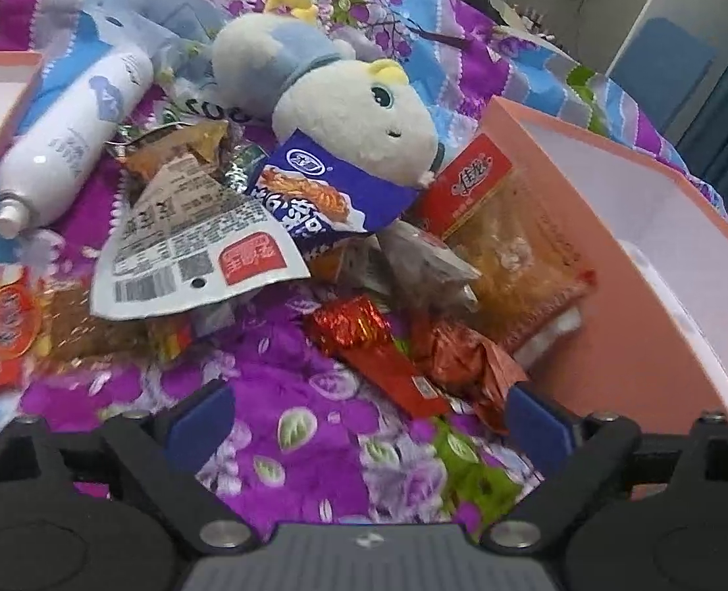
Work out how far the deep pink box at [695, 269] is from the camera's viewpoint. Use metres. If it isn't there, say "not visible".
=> about 0.492 m
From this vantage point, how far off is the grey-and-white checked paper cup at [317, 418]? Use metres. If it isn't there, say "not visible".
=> not visible
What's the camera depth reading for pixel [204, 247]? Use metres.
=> about 0.260 m
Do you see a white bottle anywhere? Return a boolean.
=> true
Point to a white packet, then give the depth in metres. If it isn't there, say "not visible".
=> [201, 249], 0.260 m
